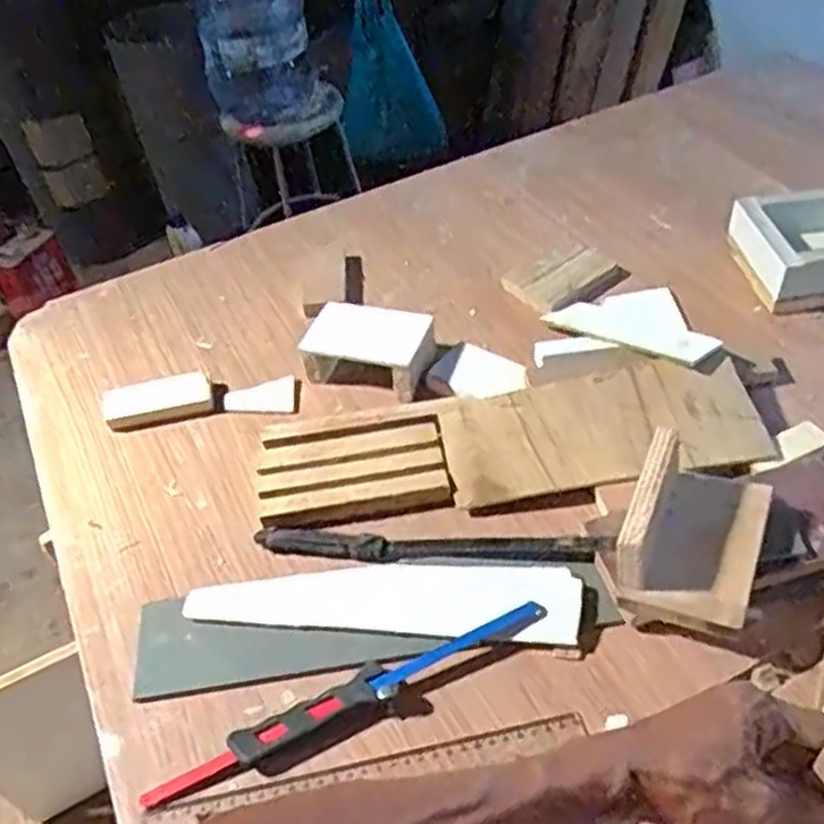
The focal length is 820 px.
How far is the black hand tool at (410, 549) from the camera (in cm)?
67.5
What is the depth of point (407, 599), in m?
0.635
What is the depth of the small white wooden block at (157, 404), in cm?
83.5
